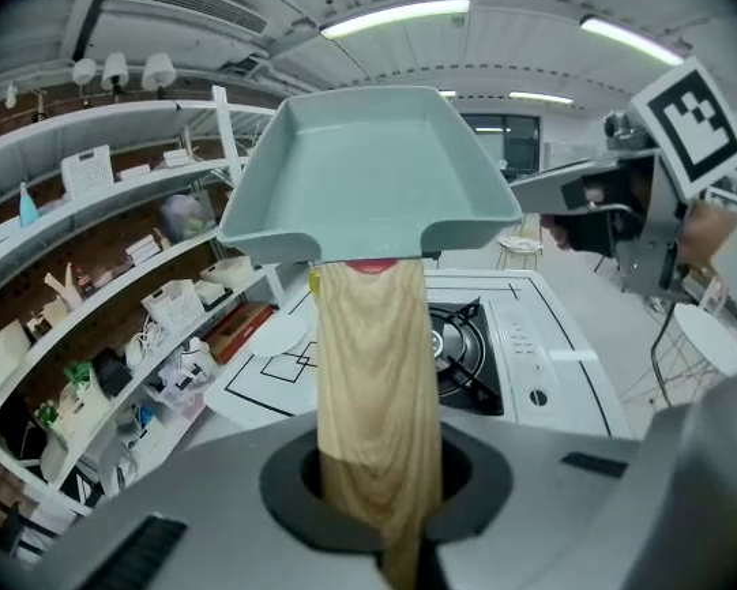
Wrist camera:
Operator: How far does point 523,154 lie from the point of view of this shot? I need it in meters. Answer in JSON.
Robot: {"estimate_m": 3.946}
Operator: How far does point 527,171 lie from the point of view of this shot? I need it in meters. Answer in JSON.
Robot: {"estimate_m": 4.121}
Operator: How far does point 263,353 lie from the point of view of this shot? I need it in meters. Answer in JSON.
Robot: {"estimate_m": 0.444}
